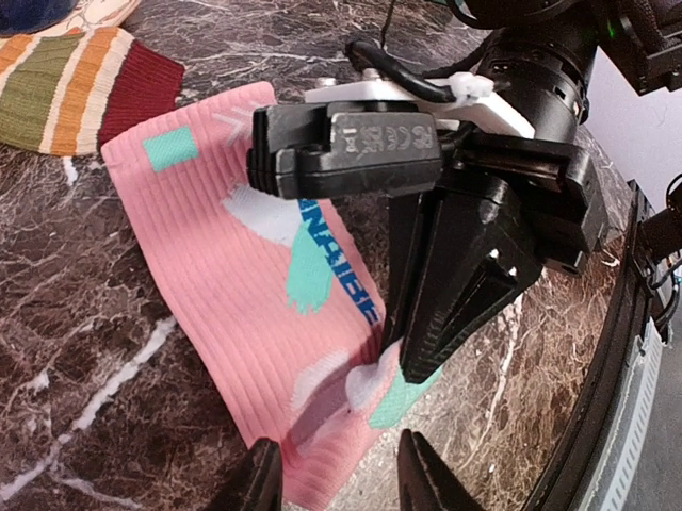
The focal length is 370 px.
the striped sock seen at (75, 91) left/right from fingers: 5.5 inches left.
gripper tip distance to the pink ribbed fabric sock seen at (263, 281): 3.4 inches.
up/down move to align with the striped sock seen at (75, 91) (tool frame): 4.2 inches up.
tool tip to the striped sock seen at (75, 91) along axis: 4.4 inches.
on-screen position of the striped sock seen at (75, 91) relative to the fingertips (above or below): Above.
